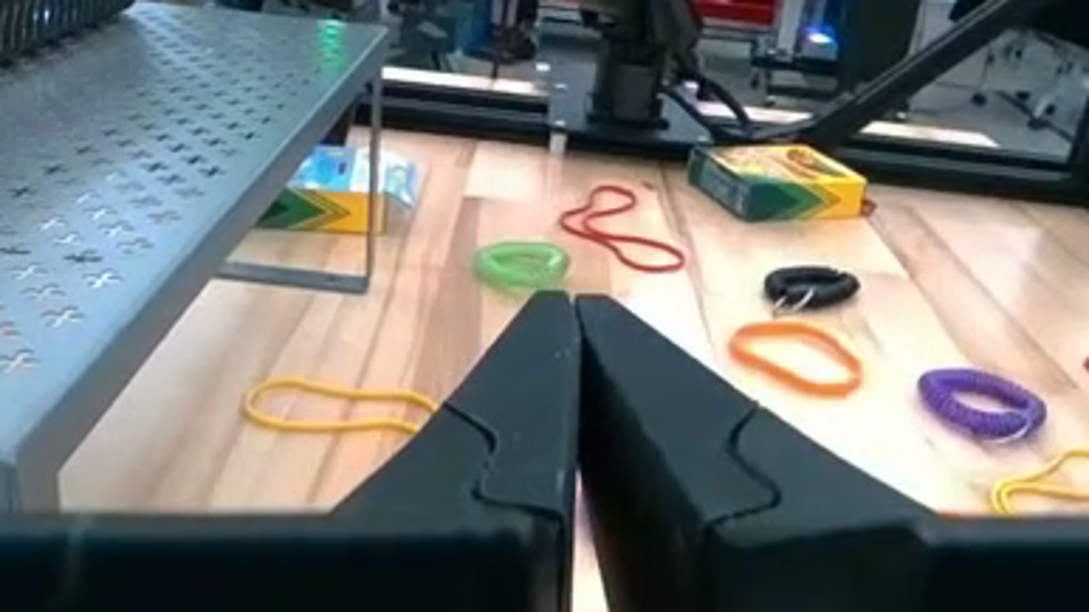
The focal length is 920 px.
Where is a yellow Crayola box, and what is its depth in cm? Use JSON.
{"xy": [777, 184], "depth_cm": 60.8}
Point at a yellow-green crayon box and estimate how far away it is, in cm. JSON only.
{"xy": [320, 204], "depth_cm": 52.6}
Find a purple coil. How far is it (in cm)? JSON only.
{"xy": [997, 427], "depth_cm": 40.0}
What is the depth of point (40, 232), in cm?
20.3
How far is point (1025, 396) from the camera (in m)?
0.42
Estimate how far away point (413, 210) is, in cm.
57.4
